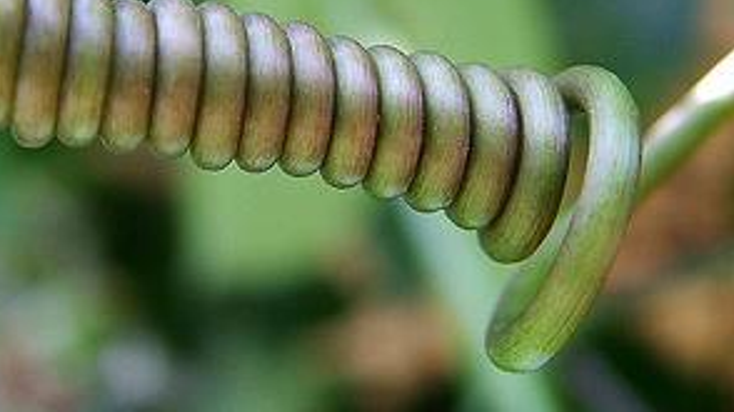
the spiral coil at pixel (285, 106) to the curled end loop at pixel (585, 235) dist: 1.4 centimeters
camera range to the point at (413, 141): 11.4 centimeters
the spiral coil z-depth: 11.1 centimeters
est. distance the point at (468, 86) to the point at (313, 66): 0.8 centimeters
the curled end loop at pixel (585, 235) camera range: 11.7 centimeters
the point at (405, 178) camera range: 11.5 centimeters
